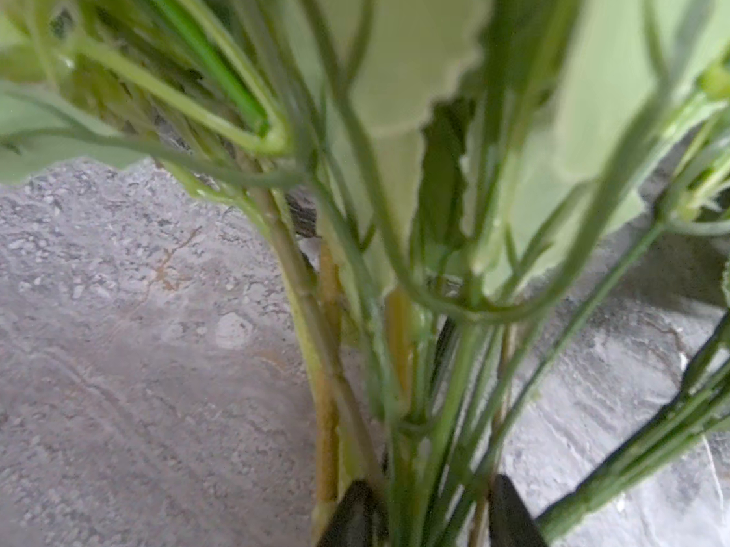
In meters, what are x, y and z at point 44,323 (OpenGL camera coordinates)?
(-0.089, -0.013, -0.140)

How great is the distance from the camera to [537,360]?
144mm

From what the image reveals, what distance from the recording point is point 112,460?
5.22 inches

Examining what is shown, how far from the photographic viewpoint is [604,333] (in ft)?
0.49

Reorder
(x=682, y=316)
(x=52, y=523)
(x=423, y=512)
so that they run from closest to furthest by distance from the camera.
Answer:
(x=423, y=512) → (x=52, y=523) → (x=682, y=316)

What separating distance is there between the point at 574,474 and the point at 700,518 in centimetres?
4.7

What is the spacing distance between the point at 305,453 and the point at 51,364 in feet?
0.24

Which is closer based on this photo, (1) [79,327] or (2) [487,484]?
(2) [487,484]

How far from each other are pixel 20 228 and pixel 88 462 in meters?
0.07

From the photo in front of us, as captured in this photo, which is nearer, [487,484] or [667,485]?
[487,484]

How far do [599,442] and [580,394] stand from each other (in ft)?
0.05

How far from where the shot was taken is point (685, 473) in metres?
0.14

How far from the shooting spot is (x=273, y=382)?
13.9cm

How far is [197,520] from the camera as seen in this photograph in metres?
0.13

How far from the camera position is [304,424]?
13.7 cm

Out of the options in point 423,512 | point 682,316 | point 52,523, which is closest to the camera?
point 423,512

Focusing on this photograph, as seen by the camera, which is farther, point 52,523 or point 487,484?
point 52,523

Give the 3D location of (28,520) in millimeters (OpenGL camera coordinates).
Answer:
(-84, -58, -128)

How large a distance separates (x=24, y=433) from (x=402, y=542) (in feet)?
0.35

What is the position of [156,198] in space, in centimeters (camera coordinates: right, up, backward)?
(-6.5, 2.3, -15.1)

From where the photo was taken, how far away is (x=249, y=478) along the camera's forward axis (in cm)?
13.3

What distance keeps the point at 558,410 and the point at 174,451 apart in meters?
0.12

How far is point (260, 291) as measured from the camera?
14.6 centimetres
